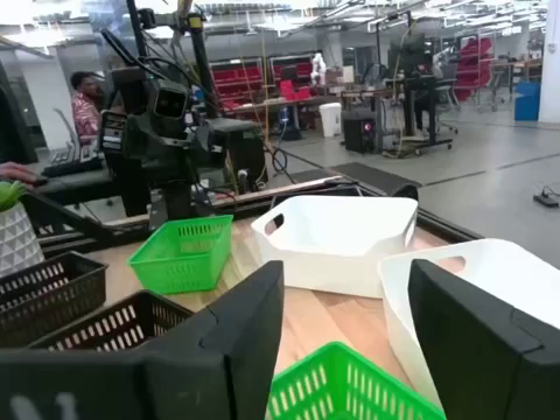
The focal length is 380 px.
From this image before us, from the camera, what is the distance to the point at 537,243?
1.92 m

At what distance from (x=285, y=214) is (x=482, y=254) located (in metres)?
0.29

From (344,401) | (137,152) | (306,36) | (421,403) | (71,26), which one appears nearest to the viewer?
(421,403)

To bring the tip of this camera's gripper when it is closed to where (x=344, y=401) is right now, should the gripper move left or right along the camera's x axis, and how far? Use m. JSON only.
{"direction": "right", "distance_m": 0.032}

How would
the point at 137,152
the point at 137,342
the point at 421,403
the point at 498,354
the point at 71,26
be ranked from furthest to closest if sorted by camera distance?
the point at 71,26
the point at 137,152
the point at 137,342
the point at 421,403
the point at 498,354

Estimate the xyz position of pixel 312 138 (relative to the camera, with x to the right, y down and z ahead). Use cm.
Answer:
(38.0, -82.9, 434.0)

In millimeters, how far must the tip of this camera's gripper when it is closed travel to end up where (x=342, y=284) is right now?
358

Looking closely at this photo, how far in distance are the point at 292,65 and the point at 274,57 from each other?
204mm

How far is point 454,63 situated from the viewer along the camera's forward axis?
160.78 inches

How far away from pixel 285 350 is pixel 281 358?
0.038ft

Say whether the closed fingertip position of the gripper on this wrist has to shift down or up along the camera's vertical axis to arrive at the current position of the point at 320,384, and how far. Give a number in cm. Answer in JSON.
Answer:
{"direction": "down", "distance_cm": 11.6}

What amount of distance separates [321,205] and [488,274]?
27.0 centimetres

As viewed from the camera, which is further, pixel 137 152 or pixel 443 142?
pixel 443 142

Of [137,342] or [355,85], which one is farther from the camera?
[355,85]

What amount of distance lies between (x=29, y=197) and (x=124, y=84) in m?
0.25

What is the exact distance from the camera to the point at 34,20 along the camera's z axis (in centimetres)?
333.6

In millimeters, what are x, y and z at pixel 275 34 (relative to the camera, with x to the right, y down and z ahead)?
(-36, -1848, 3966)

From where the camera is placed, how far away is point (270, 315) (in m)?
0.08

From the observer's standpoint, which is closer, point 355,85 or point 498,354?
point 498,354

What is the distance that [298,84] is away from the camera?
415.2 centimetres

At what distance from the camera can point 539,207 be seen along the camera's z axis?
7.593 feet

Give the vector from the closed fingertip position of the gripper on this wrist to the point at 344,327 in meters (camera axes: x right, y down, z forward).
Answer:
(0.051, 0.107, 0.291)

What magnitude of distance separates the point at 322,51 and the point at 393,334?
4237 mm

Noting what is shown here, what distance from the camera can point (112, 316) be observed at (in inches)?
15.89

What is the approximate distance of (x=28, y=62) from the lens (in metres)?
3.42

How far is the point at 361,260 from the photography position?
42.7 centimetres

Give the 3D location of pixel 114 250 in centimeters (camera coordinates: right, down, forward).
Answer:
(-29.9, 7.3, 71.0)
